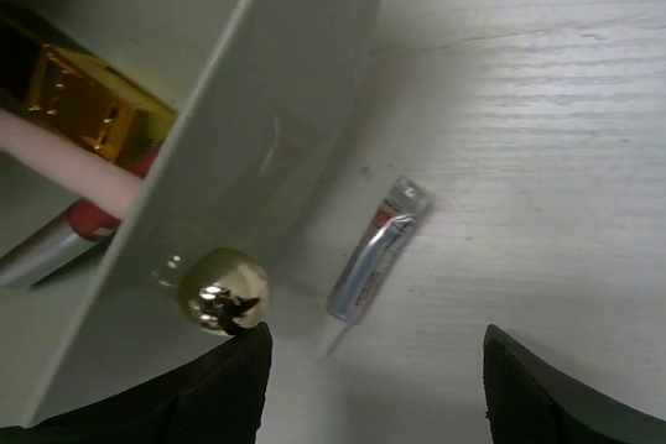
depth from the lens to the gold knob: 4.6 inches
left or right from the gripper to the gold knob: left
